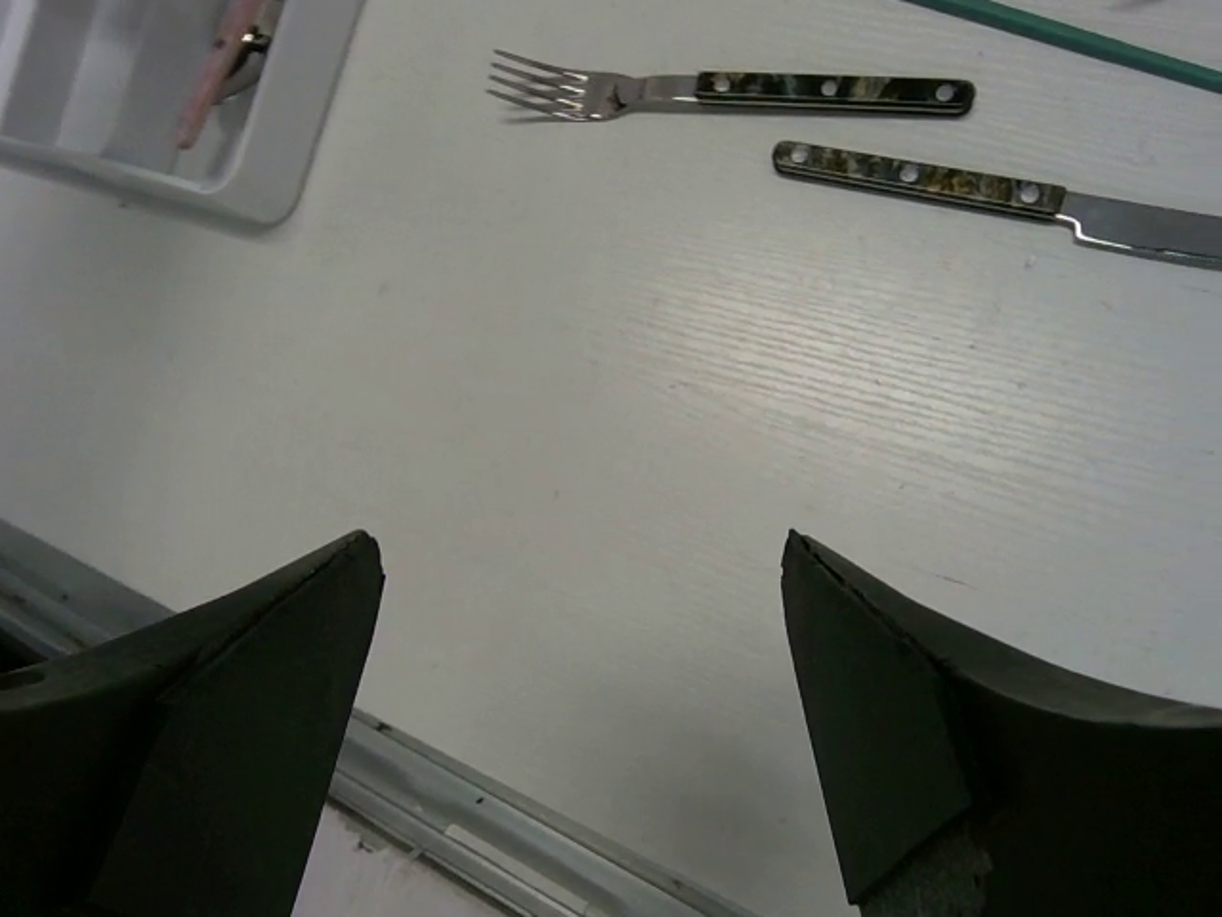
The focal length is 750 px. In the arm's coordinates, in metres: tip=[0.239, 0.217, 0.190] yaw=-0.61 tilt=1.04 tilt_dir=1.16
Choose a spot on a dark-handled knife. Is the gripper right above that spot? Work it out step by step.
Dark-handled knife: pixel (993, 197)
Going straight down, the gripper lands at: (728, 557)
Offset right in the image ≈ 0.108 m
Offset up in the image ≈ 0.142 m
Image right, in the arm's axes = (cos(yaw), sin(yaw)) = (cos(-0.61), sin(-0.61)) = (0.820, -0.573)
Image up, in the arm's axes = (-sin(yaw), cos(yaw)) = (0.573, 0.820)
Move = offset right × image right + offset up × image up = 0.108 × (0.820, -0.573) + 0.142 × (0.573, 0.820) = (0.170, 0.055) m
Target = tip + move = (0.239, 0.217) + (0.170, 0.055) = (0.409, 0.272) m
Length of the move = √(0.170² + 0.055²) = 0.179 m
Lined up (within 0.02 m)? 0.179 ≥ 0.02, so no
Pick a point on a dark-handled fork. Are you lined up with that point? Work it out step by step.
Dark-handled fork: pixel (726, 90)
Going straight down, the gripper lands at: (728, 557)
Offset right in the image ≈ 0.004 m
Offset up in the image ≈ 0.204 m
Image right, in the arm's axes = (cos(yaw), sin(yaw)) = (cos(-0.61), sin(-0.61)) = (0.820, -0.573)
Image up, in the arm's axes = (-sin(yaw), cos(yaw)) = (0.573, 0.820)
Move = offset right × image right + offset up × image up = 0.004 × (0.820, -0.573) + 0.204 × (0.573, 0.820) = (0.120, 0.165) m
Target = tip + move = (0.239, 0.217) + (0.120, 0.165) = (0.359, 0.382) m
Length of the move = √(0.120² + 0.165²) = 0.204 m
Lined up (within 0.02 m)? 0.204 ≥ 0.02, so no
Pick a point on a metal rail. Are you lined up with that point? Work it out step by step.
Metal rail: pixel (478, 803)
Going straight down, the gripper lands at: (728, 557)
Offset right in the image ≈ -0.120 m
Offset up in the image ≈ -0.116 m
Image right, in the arm's axes = (cos(yaw), sin(yaw)) = (cos(-0.61), sin(-0.61)) = (0.820, -0.573)
Image up, in the arm's axes = (-sin(yaw), cos(yaw)) = (0.573, 0.820)
Move = offset right × image right + offset up × image up = -0.120 × (0.820, -0.573) + (-0.116) × (0.573, 0.820) = (-0.165, -0.026) m
Target = tip + move = (0.239, 0.217) + (-0.165, -0.026) = (0.074, 0.191) m
Length of the move = √((-0.165)² + (-0.026)²) = 0.167 m
Lined up (within 0.02 m)? 0.167 ≥ 0.02, so no
